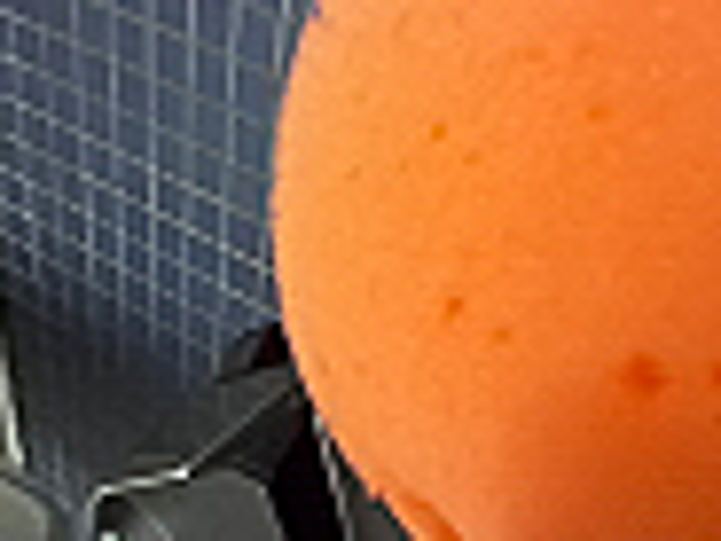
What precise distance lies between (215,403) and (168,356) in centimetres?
38.7

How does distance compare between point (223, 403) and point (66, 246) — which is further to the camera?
point (66, 246)

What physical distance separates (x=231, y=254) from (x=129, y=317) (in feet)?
0.744

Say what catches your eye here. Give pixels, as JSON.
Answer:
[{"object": "sponge", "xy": [685, 246]}]

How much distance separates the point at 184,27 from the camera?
65.7 cm

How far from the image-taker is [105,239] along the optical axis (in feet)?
2.899

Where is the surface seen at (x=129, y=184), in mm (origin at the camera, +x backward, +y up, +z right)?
(-815, 96, -255)

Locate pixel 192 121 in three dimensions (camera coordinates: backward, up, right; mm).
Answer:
(-713, 147, -164)

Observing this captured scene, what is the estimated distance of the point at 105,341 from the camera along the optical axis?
0.968 m

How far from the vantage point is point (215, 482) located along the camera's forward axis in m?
0.440

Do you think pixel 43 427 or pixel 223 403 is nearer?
pixel 223 403

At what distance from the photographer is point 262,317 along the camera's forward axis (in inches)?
30.41

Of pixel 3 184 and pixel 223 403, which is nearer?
pixel 223 403

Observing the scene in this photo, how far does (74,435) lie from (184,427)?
2.246 feet

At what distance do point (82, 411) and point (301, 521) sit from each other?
0.750 meters

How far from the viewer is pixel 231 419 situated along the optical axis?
1.638 ft

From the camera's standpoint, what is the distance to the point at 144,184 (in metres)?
0.799

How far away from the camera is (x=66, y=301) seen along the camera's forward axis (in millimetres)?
984
